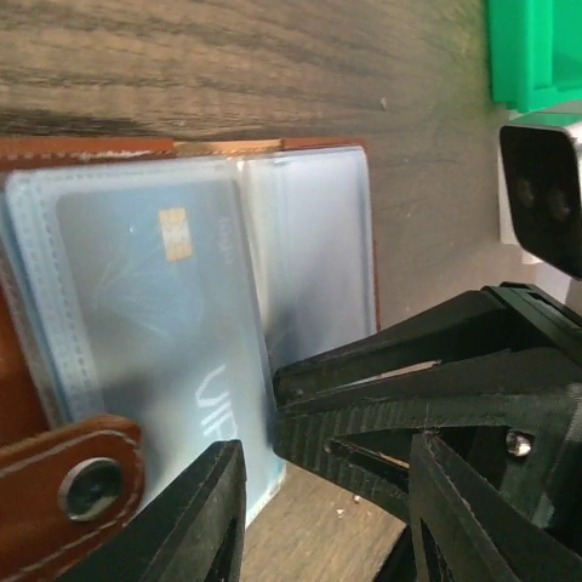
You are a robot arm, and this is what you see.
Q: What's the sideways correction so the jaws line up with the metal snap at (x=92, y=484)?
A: 0.044 meters to the left
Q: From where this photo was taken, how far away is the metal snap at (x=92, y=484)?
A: 0.087 meters
